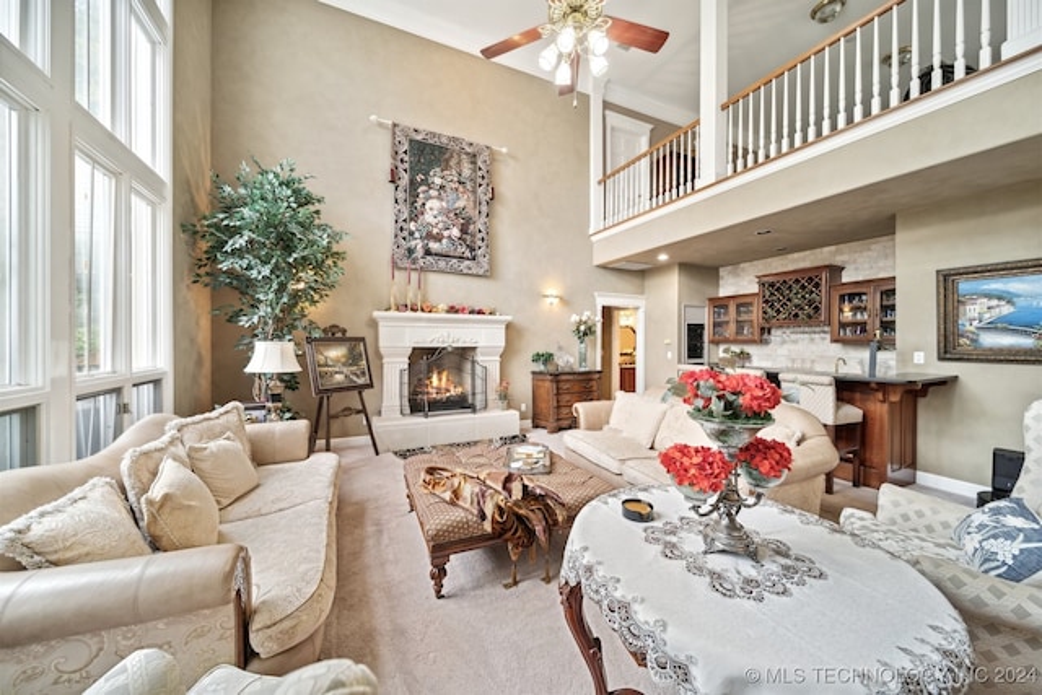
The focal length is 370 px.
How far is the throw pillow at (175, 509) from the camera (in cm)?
139.0
